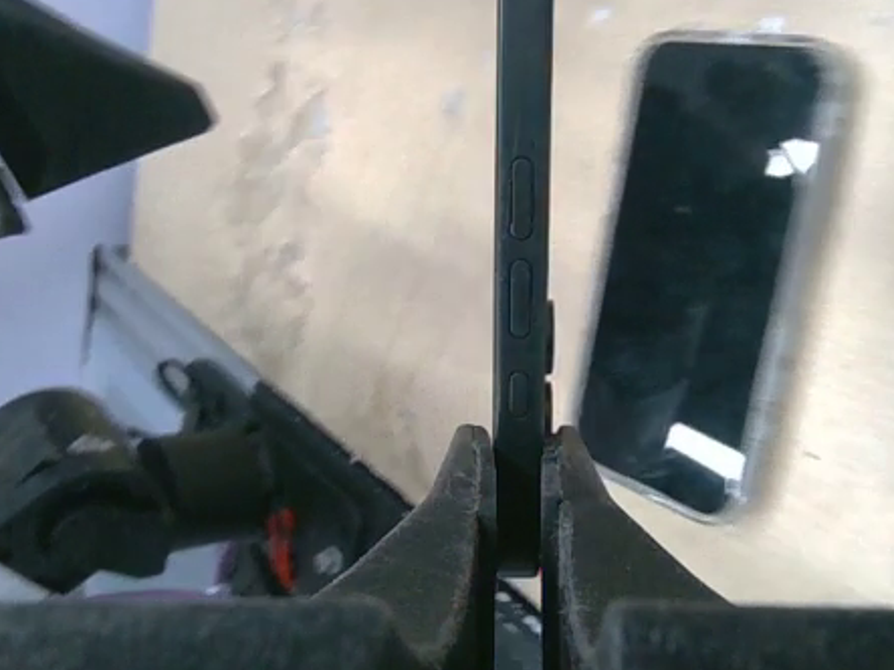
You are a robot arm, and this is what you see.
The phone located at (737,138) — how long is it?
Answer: Approx. 5.8 inches
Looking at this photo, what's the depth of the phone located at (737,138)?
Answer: Approx. 10.5 inches
